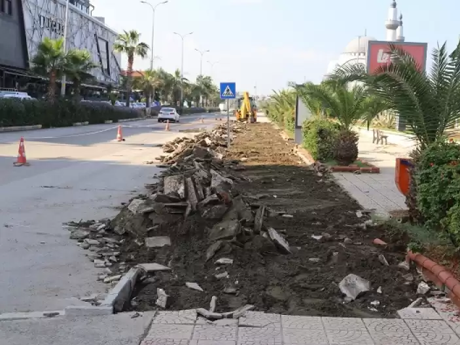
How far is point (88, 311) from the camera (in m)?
4.754
